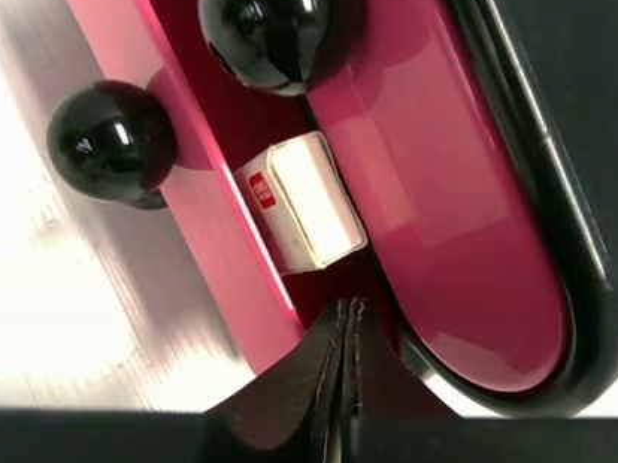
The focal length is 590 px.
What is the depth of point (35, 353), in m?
0.21
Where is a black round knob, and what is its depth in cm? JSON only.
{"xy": [111, 139], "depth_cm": 13.8}
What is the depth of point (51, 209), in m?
0.22
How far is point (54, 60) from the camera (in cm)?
22.7
